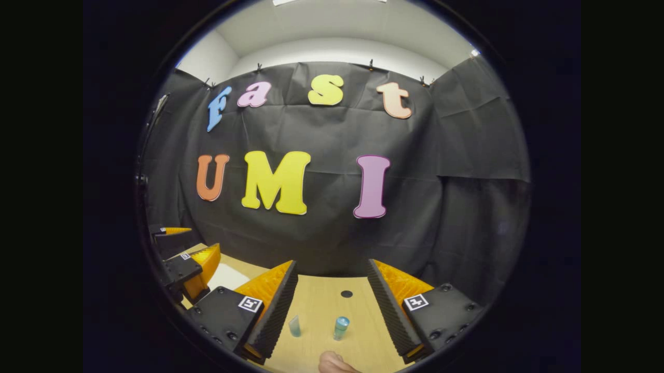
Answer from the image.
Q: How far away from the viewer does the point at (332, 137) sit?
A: 29.5 inches
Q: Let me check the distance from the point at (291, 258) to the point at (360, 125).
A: 32.8 inches
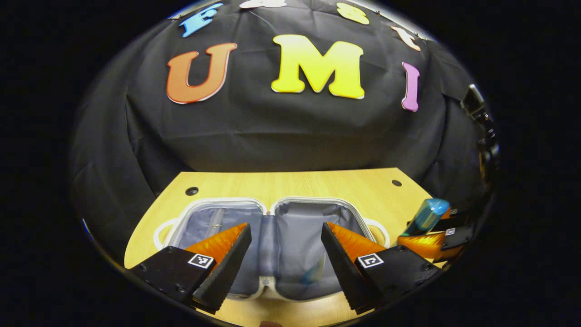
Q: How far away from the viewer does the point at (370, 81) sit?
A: 15.3 inches
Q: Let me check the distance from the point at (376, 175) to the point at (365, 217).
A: 11.5 inches
